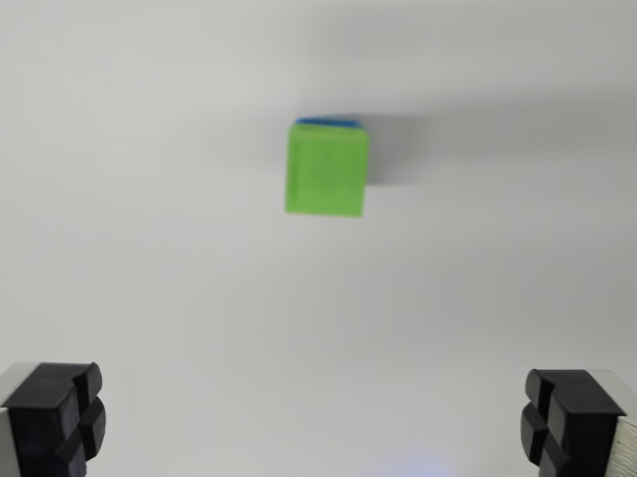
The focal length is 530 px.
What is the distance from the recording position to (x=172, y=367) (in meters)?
0.519

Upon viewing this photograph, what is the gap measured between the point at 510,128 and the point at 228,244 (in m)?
0.264

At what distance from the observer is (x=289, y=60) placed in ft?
1.431

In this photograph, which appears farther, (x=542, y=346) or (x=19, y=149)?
(x=542, y=346)

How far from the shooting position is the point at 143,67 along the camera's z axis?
1.445ft

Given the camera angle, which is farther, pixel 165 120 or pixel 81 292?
pixel 81 292

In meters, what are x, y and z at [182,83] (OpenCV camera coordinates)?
(-0.112, -0.128, 0.443)

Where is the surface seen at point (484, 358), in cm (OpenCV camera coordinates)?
(15.9, 11.6, 51.1)

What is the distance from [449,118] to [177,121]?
229mm

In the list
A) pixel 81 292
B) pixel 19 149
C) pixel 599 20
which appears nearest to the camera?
pixel 599 20

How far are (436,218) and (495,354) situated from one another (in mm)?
150

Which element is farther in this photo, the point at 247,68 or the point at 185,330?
the point at 185,330

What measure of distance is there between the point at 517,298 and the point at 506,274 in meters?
0.027

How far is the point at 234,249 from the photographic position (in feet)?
1.586

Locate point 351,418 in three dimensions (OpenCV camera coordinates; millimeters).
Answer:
(33, 180, 532)

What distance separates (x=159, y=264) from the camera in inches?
19.24

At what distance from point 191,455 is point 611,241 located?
1.488 ft

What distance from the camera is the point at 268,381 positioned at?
1.712 ft

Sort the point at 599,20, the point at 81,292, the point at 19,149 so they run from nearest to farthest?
the point at 599,20, the point at 19,149, the point at 81,292

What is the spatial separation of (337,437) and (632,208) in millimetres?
350

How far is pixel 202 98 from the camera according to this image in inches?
17.56

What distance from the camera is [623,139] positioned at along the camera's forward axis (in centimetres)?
45.1

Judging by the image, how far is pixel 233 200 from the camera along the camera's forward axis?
1.543 ft
